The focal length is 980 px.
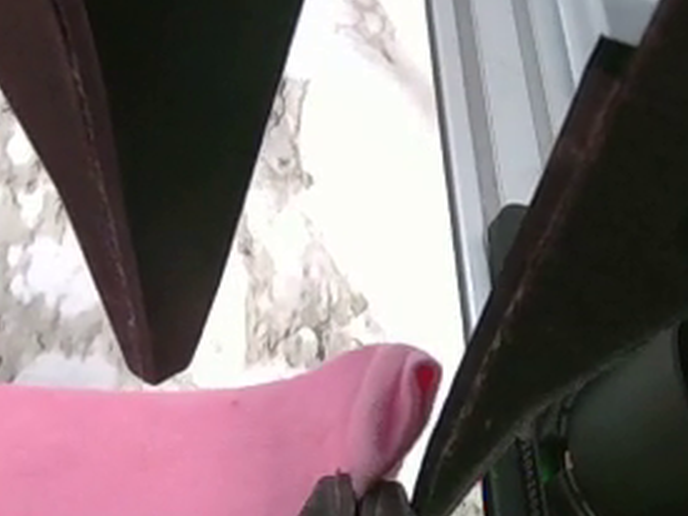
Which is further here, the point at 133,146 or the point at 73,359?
the point at 73,359

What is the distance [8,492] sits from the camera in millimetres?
216

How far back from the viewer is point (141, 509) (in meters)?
0.220

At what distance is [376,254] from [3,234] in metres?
0.109

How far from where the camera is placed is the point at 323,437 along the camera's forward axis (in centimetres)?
16.3

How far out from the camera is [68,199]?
4.29 inches

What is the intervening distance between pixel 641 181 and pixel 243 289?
22.0 centimetres

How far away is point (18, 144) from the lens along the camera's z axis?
10.96 inches

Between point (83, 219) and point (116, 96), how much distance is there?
0.019m

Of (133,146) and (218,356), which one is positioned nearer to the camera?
(133,146)

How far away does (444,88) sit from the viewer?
373mm

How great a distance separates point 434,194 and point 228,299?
93 mm

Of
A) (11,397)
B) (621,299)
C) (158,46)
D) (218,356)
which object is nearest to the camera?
(621,299)

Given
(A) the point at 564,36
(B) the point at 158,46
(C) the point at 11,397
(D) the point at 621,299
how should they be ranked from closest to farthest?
1. (D) the point at 621,299
2. (B) the point at 158,46
3. (C) the point at 11,397
4. (A) the point at 564,36

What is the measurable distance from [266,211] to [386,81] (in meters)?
0.087

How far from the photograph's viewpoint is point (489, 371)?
3.80 inches

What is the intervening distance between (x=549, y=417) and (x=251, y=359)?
3.50 inches

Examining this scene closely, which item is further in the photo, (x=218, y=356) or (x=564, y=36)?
(x=564, y=36)

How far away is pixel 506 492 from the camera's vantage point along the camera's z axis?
0.898 ft

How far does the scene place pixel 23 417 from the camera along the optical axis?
0.226 meters

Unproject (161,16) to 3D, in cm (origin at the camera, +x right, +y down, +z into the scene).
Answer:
(-1.7, -2.3, 9.8)

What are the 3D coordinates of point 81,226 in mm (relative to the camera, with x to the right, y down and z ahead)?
(-29, -3, 112)

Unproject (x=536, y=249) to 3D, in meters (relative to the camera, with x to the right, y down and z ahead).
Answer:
(0.016, -0.001, 0.079)
